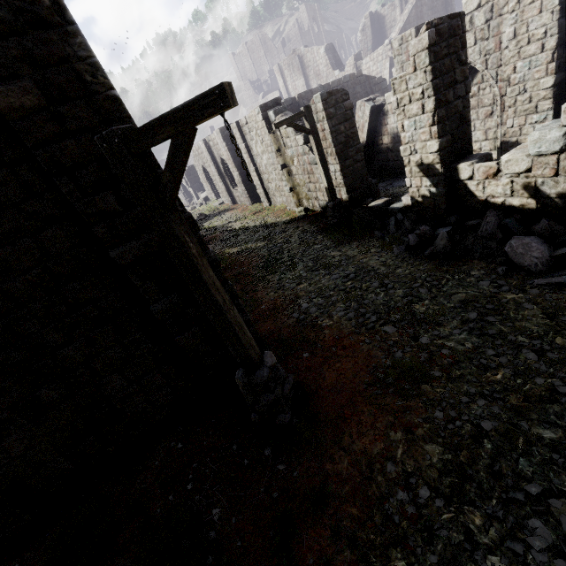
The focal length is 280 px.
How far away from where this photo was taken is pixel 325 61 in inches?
1380

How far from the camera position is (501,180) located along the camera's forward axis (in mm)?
6969

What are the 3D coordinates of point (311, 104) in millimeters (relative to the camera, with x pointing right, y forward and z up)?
(1127, 11094, 6986)

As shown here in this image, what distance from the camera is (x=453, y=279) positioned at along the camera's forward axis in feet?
21.9

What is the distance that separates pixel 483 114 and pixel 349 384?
12.5 metres

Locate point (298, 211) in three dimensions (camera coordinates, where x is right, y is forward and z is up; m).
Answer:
(0.89, 16.31, 4.10)

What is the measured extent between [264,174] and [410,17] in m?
25.3

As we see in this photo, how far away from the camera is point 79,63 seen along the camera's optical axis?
3.57m

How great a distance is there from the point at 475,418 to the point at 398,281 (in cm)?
397

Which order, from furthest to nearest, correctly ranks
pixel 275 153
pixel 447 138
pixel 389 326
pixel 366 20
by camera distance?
pixel 366 20, pixel 275 153, pixel 447 138, pixel 389 326

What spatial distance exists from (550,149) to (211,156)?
25831 millimetres

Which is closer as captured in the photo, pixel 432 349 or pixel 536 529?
pixel 536 529

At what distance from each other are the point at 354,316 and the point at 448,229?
3765mm

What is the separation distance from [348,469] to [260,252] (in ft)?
33.7

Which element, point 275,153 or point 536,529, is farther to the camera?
point 275,153

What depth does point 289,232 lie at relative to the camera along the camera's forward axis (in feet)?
47.0

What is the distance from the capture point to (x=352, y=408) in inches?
186

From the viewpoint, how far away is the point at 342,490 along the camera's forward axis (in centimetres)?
373

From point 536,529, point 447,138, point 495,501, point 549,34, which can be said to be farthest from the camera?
point 549,34

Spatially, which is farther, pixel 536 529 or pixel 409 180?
pixel 409 180

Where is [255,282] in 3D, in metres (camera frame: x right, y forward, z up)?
(-1.03, 10.45, 0.02)

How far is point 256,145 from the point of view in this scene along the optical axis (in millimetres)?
18281

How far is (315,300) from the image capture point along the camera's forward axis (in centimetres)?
800
